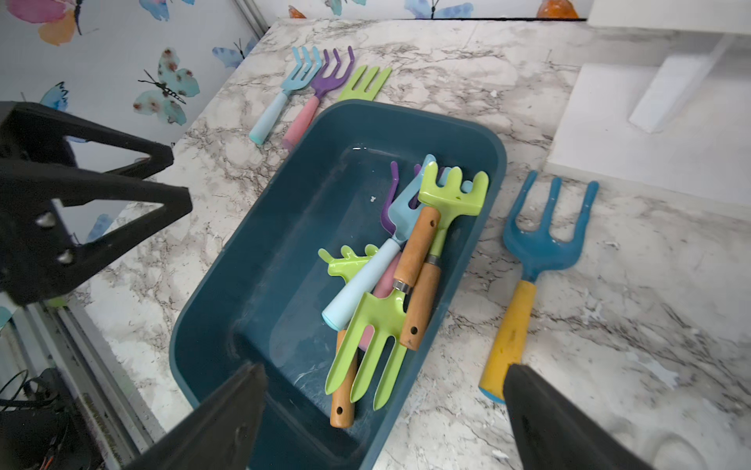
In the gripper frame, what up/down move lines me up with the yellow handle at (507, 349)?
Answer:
Down: 9.6 cm.
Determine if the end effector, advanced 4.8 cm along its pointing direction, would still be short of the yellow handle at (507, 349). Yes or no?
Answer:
Yes.
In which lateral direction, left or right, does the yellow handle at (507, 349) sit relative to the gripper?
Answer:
right
